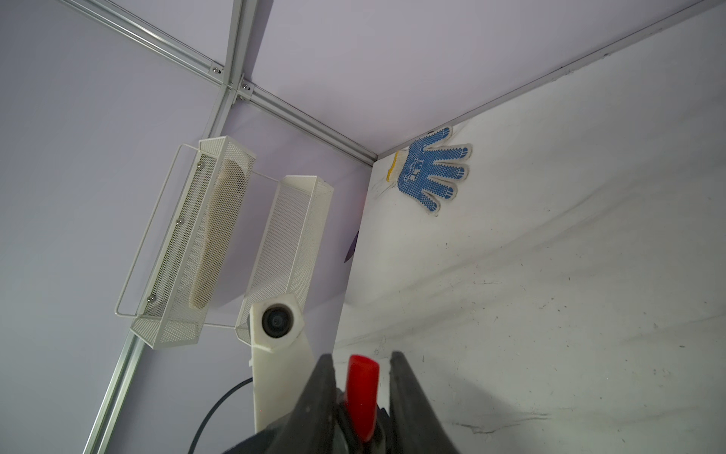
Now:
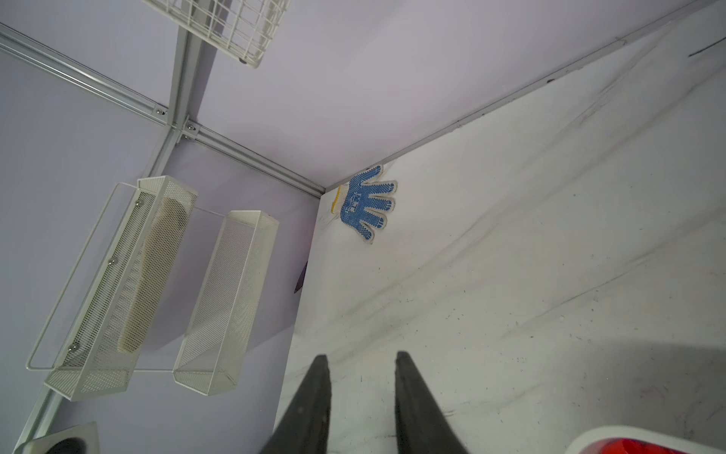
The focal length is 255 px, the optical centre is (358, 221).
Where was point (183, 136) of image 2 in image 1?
[238, 97]
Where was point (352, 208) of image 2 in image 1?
[412, 176]
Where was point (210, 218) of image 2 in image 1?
[265, 183]
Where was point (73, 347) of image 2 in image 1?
[151, 299]
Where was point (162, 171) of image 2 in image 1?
[220, 133]
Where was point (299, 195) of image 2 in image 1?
[350, 162]
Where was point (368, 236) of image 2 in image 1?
[432, 207]
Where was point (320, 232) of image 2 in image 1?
[373, 201]
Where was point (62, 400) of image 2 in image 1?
[145, 347]
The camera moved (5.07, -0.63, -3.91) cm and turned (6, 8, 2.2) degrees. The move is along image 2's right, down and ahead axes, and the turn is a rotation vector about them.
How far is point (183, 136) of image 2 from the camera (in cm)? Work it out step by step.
In image 1: (238, 97)
Lens distortion: small, but non-square pixels can throw off triangulation
Depth by eye ~ 61.3 cm
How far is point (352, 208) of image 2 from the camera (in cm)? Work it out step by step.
In image 1: (412, 176)
Lens distortion: small
Without the rotation = (412, 176) rotated by (-6, -8, -2.2) degrees = (374, 202)
Shift in x = 374 - 352 = 22 px
Pixels from centre = 374 - 358 = 16 px
Depth = (focal length * move right - pixels from centre * move ahead) / shift = (255 * 5.07 - 16 * (-3.91)) / 22 = (1292.85 - (-62.56)) / 22 = 1355.41 / 22 = 61.6 cm
